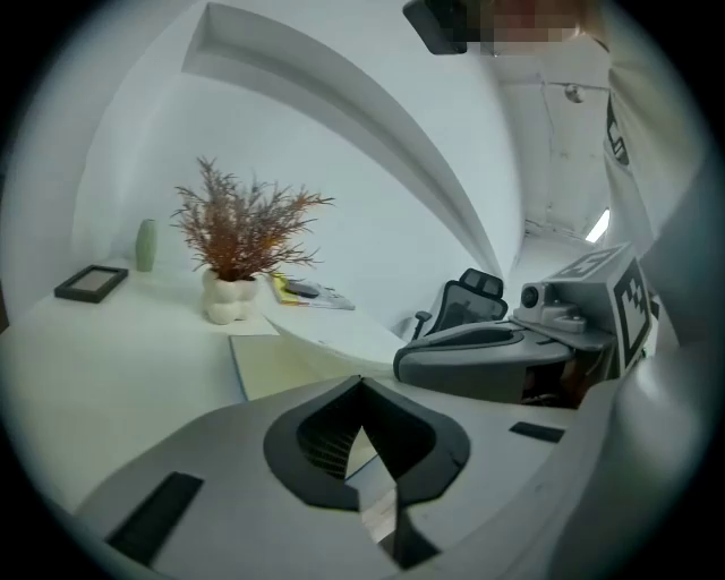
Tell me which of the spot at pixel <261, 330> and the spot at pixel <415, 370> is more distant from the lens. the spot at pixel <261, 330>
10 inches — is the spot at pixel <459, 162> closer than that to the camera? no
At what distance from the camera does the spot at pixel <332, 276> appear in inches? 27.1 inches
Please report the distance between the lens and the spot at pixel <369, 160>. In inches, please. 23.0 inches
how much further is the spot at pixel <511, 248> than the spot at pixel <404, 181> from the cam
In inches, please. 67.4 inches
